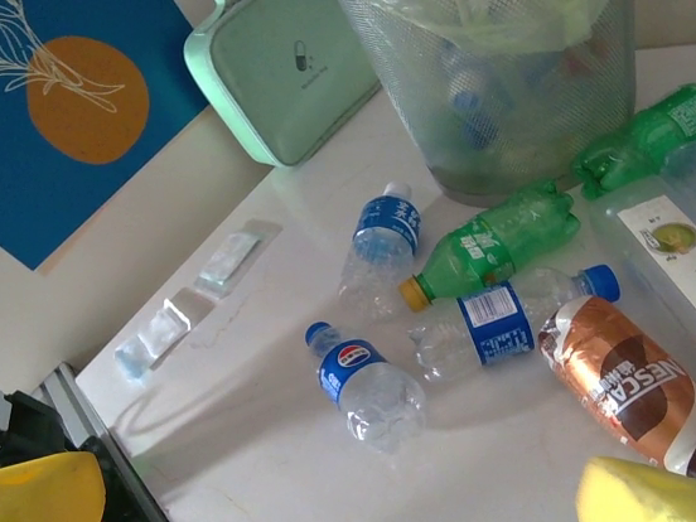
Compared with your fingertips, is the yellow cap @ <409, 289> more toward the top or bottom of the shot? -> top
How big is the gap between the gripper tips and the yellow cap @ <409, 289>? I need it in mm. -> 354
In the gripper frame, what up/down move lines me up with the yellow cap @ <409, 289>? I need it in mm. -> down: 115
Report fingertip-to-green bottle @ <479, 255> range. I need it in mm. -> 347
